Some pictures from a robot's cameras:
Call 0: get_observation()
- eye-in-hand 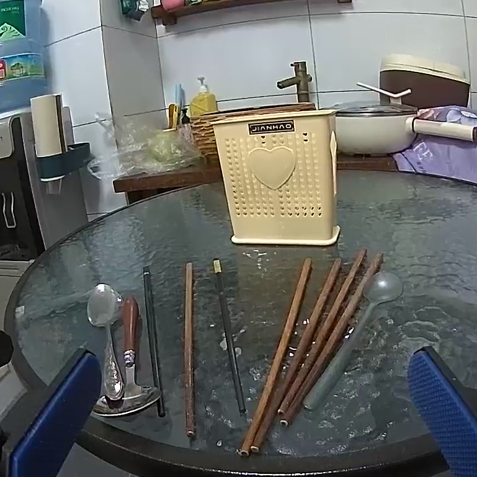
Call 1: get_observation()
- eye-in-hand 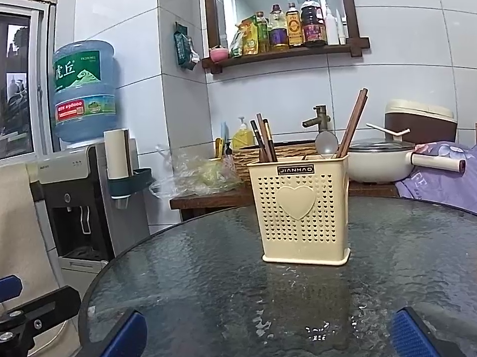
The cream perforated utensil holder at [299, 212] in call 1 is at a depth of 43.9 cm.
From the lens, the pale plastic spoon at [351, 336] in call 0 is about 28.1 cm away.
